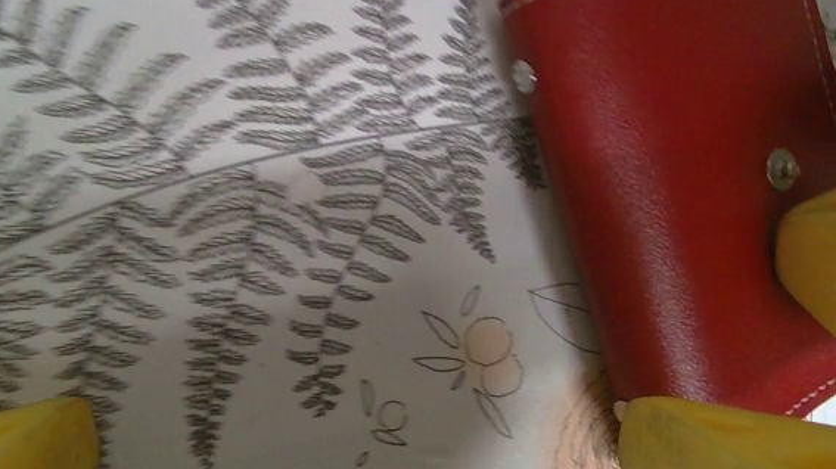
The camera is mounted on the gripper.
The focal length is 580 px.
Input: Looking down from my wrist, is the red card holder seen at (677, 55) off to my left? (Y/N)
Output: N.
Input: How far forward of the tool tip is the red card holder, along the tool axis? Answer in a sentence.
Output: The fingertips would come level with the red card holder after a forward move of 1.7 inches.
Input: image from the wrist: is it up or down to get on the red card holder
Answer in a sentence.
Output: In the wrist camera image, pointing straight at the red card holder requires the gripper to move up.
